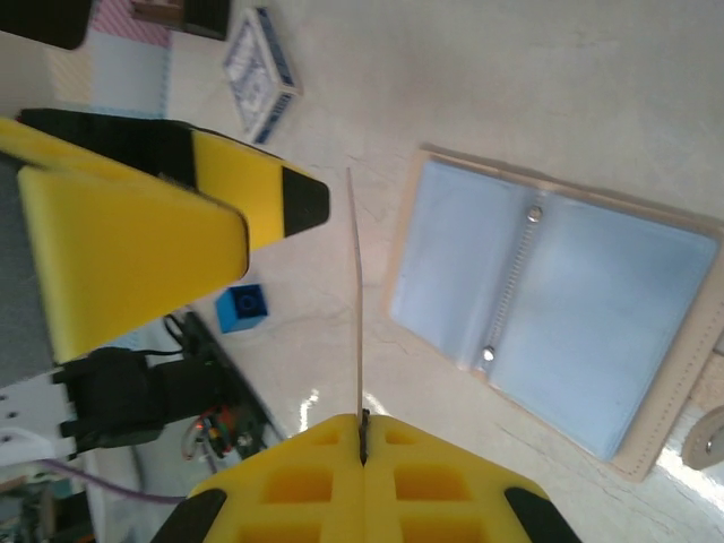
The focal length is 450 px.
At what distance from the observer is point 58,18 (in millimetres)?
134

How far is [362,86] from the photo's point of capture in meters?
0.283

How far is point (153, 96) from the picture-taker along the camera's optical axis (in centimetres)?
59.9

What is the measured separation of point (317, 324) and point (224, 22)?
0.294m

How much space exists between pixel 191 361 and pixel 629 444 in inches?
15.99

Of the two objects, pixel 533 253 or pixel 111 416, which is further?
pixel 111 416

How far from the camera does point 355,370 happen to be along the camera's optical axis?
1.024ft

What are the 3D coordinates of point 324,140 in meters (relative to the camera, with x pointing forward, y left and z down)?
(0.318, 0.023, -0.095)

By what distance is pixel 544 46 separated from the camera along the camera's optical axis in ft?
0.632

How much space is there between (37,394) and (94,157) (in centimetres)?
36.7

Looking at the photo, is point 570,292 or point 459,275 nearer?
point 570,292

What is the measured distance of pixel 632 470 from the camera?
179 mm

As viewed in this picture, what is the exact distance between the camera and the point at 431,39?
0.239m

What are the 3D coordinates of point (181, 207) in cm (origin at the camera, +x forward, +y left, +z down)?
(8.7, 3.4, -1.3)

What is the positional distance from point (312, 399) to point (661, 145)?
0.287 m

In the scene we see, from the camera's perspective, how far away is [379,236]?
0.927ft

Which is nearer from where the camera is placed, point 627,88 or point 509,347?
point 627,88
